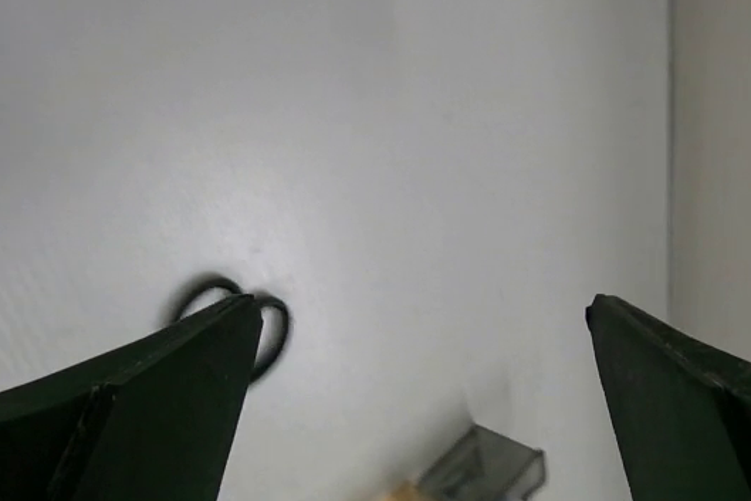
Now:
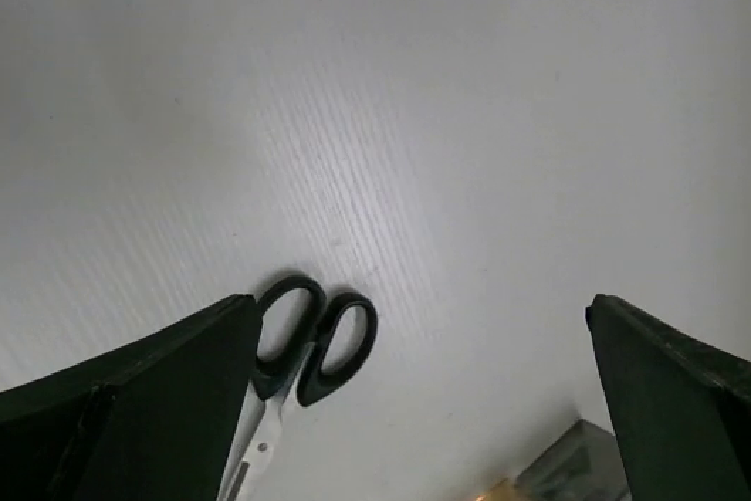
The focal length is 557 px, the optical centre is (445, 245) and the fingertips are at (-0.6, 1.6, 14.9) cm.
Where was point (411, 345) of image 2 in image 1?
[321, 347]
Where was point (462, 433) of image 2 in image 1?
[365, 435]
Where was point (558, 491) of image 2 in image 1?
[456, 487]
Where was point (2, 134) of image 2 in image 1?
out of view
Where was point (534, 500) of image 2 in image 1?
[433, 496]
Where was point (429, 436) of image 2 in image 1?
[335, 437]
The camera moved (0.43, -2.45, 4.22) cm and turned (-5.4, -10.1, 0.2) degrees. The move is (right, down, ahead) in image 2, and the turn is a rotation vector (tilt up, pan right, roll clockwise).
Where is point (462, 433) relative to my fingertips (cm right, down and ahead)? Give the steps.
Same point in image 1: (365, 435)
Lens distortion: small
With the camera's turn undone = (365, 435) rotated by (5.4, 10.1, -0.2) degrees = (465, 377)
Parallax in y = 377 - 433 = -56 px
Pixels from centre = 377 - 245 = 132 px
Depth = (focal length * move down - pixels from centre * move ahead) / parallax = (557 * (-2.45) - 132 * 4.22) / (-56) = (-1364.65 - 557.04) / (-56) = -1921.69 / (-56) = 34.3 cm
Right of the camera = (x - centre x) * depth / focal length = (462 - 445) * 34.3 / 557 = 1.0 cm
Down from the camera = (y - centre y) * depth / focal length = (433 - 245) * 34.3 / 557 = 11.6 cm
Offset = (right, down, depth) - fingertips = (1.0, 11.6, 34.3) - (-0.6, 1.6, 14.9) = (1.6, 10.0, 19.4) cm
Between the fingers? no
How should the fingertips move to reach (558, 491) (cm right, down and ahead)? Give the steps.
Same point in image 1: (456, 487)
Lens distortion: small
With the camera's turn undone = (456, 487) rotated by (5.4, 10.1, -0.2) degrees = (554, 430)
Parallax in y = 430 - 491 = -61 px
Pixels from centre = 430 - 245 = 185 px
Depth = (focal length * move down - pixels from centre * move ahead) / parallax = (557 * (-2.45) - 185 * 4.22) / (-61) = (-1364.65 - 780.7) / (-61) = -2145.35 / (-61) = 35.2 cm
Right of the camera: about 7.2 cm
Down from the camera: about 15.7 cm
Offset = (right, down, depth) - fingertips = (7.2, 15.7, 35.2) - (-0.6, 1.6, 14.9) = (7.8, 14.1, 20.3) cm
Between the fingers? no
